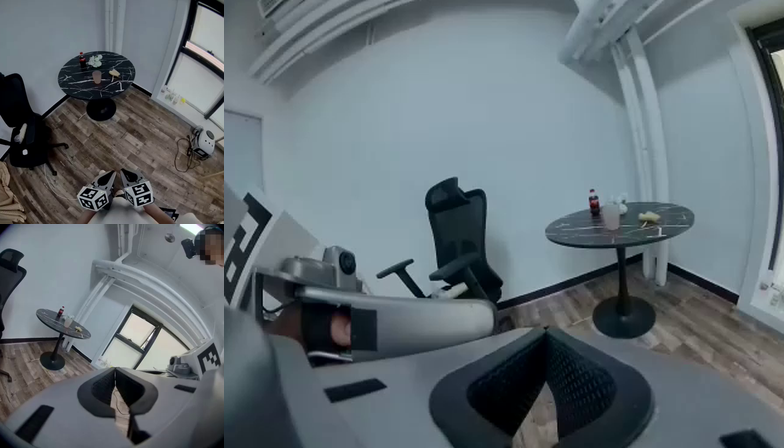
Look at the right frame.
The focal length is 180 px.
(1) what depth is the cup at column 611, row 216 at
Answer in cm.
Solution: approx. 68.6 centimetres
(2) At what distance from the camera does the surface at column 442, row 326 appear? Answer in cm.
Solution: approx. 8.7 centimetres
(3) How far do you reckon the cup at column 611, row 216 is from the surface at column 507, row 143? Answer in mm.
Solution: approx. 966 millimetres
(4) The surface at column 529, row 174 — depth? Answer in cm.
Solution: approx. 137.7 centimetres
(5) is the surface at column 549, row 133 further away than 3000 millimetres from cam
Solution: no
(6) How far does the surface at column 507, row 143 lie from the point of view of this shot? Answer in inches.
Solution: approx. 52.6 inches
